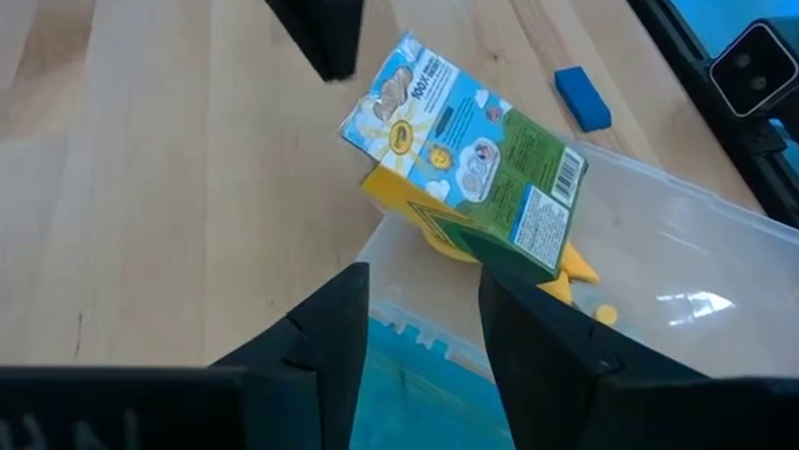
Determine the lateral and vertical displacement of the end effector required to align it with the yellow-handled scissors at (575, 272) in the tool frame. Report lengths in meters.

Right by 0.089 m and down by 0.055 m.

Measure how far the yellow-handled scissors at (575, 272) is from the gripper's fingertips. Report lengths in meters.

roughly 0.152 m

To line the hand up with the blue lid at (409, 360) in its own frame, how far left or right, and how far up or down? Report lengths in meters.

Right by 0.001 m and down by 0.083 m.

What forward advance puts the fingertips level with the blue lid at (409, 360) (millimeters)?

75 mm.

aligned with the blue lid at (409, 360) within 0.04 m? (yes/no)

No.

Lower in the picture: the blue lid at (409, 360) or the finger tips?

The blue lid at (409, 360).

